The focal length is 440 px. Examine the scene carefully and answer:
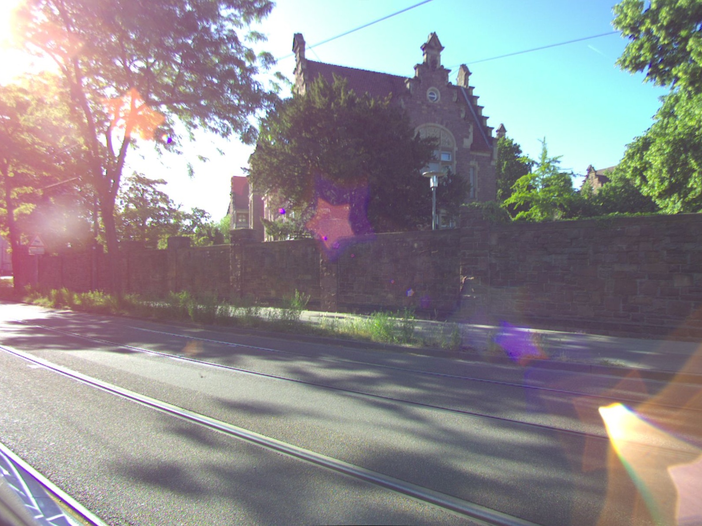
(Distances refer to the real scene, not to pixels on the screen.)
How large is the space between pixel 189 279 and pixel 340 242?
8.78 meters

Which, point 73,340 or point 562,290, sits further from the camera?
point 73,340

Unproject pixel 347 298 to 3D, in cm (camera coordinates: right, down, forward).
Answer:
(-8, 101, 1302)

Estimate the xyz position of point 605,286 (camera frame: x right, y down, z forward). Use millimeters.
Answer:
(5113, 460, 8612)

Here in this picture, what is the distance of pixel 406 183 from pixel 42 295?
717 inches

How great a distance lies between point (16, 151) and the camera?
21.4m

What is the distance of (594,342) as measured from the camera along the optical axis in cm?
782

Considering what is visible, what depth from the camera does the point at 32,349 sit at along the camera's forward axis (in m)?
8.88

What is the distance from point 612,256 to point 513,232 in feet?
6.69

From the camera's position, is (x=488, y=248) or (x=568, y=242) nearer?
(x=568, y=242)

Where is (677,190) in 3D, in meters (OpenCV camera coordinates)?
(10.80, -2.35, 14.08)

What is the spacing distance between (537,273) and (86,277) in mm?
25456

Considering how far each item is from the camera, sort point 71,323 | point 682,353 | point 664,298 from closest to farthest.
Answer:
point 682,353, point 664,298, point 71,323

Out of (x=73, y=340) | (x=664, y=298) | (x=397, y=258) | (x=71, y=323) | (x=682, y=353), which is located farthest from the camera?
(x=71, y=323)

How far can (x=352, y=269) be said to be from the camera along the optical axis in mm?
12934

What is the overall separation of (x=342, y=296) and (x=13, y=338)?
808cm

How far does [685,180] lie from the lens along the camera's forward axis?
14.0 m

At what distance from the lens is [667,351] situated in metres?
6.96

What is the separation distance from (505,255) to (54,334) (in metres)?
11.2

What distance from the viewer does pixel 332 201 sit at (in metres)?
21.6

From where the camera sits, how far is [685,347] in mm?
7121

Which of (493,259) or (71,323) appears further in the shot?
(71,323)

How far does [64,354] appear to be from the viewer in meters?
8.25
